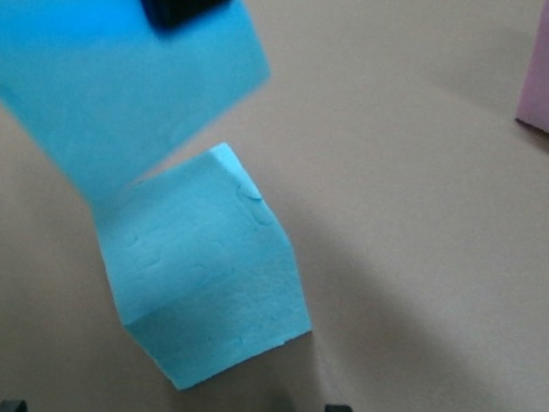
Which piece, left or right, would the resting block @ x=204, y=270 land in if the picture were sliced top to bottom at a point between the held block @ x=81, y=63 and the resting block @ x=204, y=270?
right

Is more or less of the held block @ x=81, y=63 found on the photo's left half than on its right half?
more

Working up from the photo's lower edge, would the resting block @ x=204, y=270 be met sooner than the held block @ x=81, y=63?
yes

